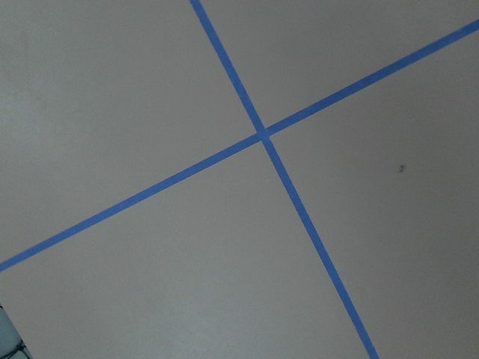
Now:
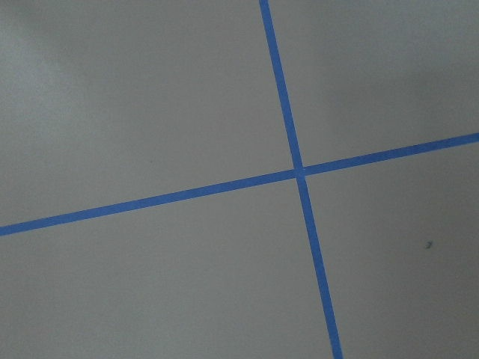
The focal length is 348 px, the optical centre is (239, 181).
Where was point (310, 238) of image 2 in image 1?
[289, 192]
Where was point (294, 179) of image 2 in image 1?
[260, 142]
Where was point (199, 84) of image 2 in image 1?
[145, 75]
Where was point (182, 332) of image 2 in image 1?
[200, 300]
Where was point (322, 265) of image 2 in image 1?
[305, 213]
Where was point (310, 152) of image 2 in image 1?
[268, 113]
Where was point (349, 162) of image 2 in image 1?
[307, 111]
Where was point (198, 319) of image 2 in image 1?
[210, 286]
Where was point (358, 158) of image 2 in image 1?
[315, 105]
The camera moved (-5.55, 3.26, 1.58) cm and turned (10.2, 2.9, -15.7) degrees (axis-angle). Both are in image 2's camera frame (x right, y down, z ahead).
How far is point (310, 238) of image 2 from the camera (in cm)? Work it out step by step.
Same point in image 1: (289, 192)
Lens distortion: small
With the camera's turn undone = (289, 192) rotated by (-10.2, -2.9, 15.7) degrees = (259, 265)
Parallax in x = 259 - 310 = -51 px
Pixels from centre = 259 - 239 = 20 px
Depth = (focal length * move right - pixels from centre * move ahead) / parallax = (348 * (-5.55) - 20 * 1.58) / (-51) = (-1931.4 - 31.6) / (-51) = -1963 / (-51) = 38.5 cm
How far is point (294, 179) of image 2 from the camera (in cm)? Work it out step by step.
Same point in image 1: (260, 142)
Lens distortion: small
With the camera's turn undone = (260, 142) rotated by (-10.2, -2.9, 15.7) degrees = (244, 208)
Parallax in x = 244 - 294 = -50 px
Pixels from centre = 244 - 239 = 5 px
Depth = (focal length * move right - pixels from centre * move ahead) / parallax = (348 * (-5.55) - 5 * 1.58) / (-50) = (-1931.4 - 7.9) / (-50) = -1939.3 / (-50) = 38.8 cm
